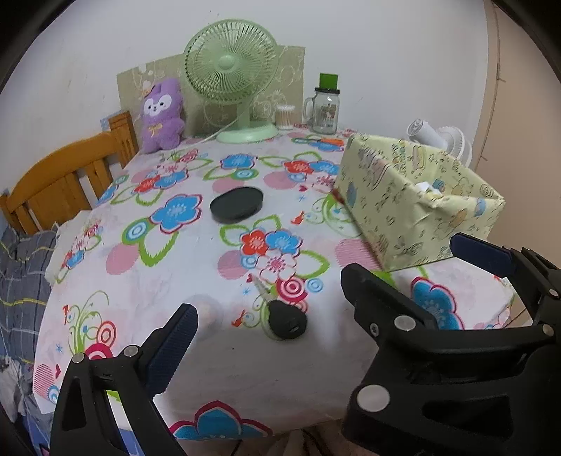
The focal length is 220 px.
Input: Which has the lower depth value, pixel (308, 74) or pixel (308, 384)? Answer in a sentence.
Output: Out of pixel (308, 74) and pixel (308, 384), closest to the camera is pixel (308, 384).
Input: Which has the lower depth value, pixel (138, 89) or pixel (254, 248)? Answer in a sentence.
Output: Out of pixel (138, 89) and pixel (254, 248), closest to the camera is pixel (254, 248).
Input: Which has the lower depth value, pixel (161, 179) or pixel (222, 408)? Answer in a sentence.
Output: Out of pixel (161, 179) and pixel (222, 408), closest to the camera is pixel (222, 408).
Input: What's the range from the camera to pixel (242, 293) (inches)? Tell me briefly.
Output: By my estimate, pixel (242, 293) is 7.7 inches from the camera.
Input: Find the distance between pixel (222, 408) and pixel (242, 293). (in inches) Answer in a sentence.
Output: The actual distance between pixel (222, 408) and pixel (242, 293) is close to 4.2 inches.
